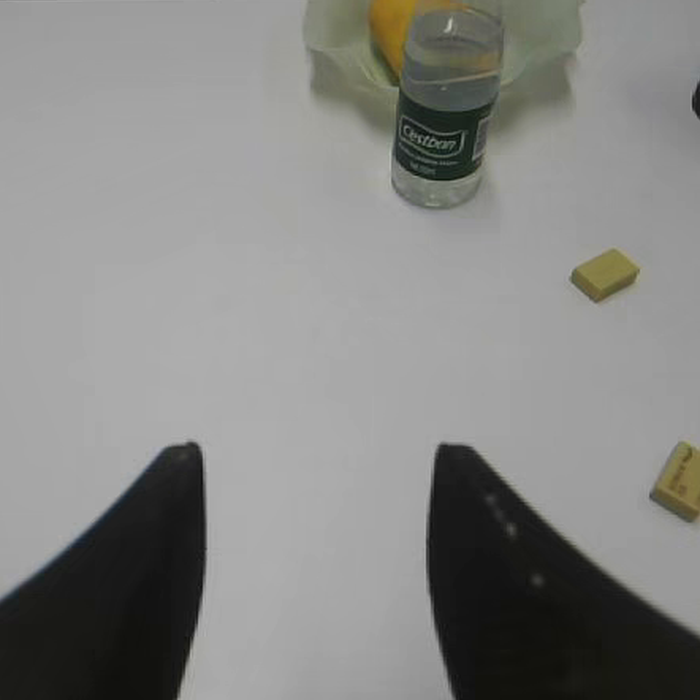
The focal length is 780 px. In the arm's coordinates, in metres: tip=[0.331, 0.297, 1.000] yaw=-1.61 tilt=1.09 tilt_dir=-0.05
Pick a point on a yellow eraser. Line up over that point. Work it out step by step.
Yellow eraser: at (686, 482)
Spot straight below the gripper: below the image
Error right in the image ≈ 0.183 m
Error up in the image ≈ 0.121 m
Image right, in the arm's axes = (cos(yaw), sin(yaw)) = (cos(-1.61), sin(-1.61)) = (-0.039, -0.999)
Image up, in the arm's axes = (-sin(yaw), cos(yaw)) = (0.999, -0.039)
Move = error right × image right + error up × image up = 0.183 × (-0.039, -0.999) + 0.121 × (0.999, -0.039) = (0.114, -0.188) m
Target = tip + move = (0.331, 0.297) + (0.114, -0.188) = (0.445, 0.109) m
Length of the move = √(0.114² + (-0.188)²) = 0.220 m
Lined up before the move (within 0.02 m)? 0.220 ≥ 0.02, so no
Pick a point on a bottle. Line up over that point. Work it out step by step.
Bottle: at (450, 75)
Spot straight below the gripper: below the image
Error right in the image ≈ 0.083 m
Error up in the image ≈ 0.326 m
Image right, in the arm's axes = (cos(yaw), sin(yaw)) = (cos(-1.61), sin(-1.61)) = (-0.039, -0.999)
Image up, in the arm's axes = (-sin(yaw), cos(yaw)) = (0.999, -0.039)
Move = error right × image right + error up × image up = 0.083 × (-0.039, -0.999) + 0.326 × (0.999, -0.039) = (0.322, -0.096) m
Target = tip + move = (0.331, 0.297) + (0.322, -0.096) = (0.653, 0.201) m
Length of the move = √(0.322² + (-0.096)²) = 0.336 m
Lined up before the move (within 0.02 m)? 0.336 ≥ 0.02, so no
